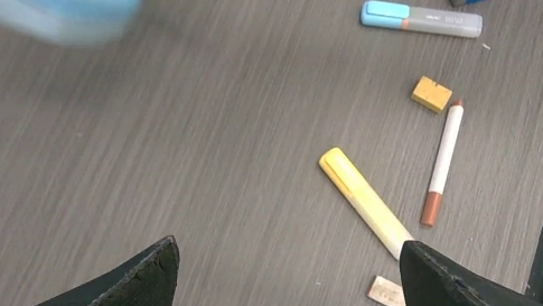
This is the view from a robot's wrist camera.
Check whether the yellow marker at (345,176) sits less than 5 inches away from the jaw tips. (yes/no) No.
